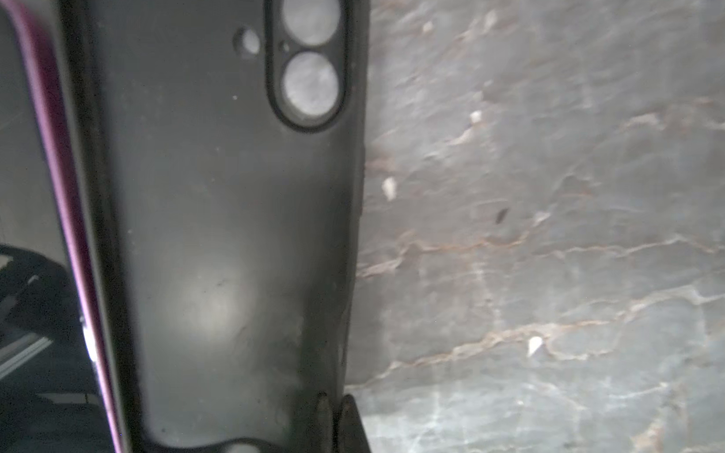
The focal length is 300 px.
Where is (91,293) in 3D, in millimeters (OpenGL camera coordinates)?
(-84, -19, -83)

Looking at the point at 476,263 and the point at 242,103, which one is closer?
the point at 242,103

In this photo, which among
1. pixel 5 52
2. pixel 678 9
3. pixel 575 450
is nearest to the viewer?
pixel 5 52

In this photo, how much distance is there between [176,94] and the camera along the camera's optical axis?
3.15 inches

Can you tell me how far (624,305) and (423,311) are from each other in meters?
0.078

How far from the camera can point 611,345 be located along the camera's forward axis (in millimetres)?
123

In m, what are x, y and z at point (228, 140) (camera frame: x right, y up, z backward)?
(-0.039, 0.023, -0.084)

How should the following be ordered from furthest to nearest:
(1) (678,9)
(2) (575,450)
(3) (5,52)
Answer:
(2) (575,450)
(1) (678,9)
(3) (5,52)

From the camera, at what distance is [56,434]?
8.6 cm

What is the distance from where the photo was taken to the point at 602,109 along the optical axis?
104 mm

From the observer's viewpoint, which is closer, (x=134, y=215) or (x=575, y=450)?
(x=134, y=215)

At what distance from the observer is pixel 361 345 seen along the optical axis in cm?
10.4

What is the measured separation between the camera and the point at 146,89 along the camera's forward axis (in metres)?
0.079

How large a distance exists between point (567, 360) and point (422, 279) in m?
0.068

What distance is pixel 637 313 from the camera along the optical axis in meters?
0.122

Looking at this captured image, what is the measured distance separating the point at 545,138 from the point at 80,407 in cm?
17.2

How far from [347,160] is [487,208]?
0.049m

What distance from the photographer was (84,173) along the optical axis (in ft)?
0.257

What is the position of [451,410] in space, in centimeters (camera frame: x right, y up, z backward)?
(3.4, -6.7, -11.6)

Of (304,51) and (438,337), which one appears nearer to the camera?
(304,51)

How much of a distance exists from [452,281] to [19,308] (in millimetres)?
137

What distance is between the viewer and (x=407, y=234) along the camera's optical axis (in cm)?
9.9

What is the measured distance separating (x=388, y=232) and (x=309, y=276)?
2.9 cm
